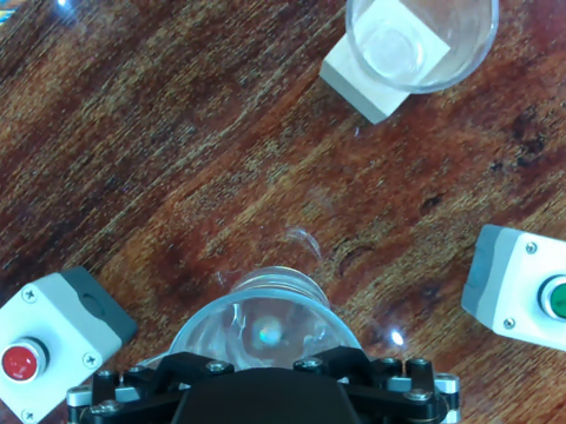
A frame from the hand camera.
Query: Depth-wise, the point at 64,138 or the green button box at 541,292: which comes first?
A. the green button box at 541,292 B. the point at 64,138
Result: A.
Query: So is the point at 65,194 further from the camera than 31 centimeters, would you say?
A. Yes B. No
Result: A.
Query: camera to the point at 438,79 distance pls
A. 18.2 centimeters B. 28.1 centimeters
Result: B.
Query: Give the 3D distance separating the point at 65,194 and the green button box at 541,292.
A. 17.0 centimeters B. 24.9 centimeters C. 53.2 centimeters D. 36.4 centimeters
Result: D.
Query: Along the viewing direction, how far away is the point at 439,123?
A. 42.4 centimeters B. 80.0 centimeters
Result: A.
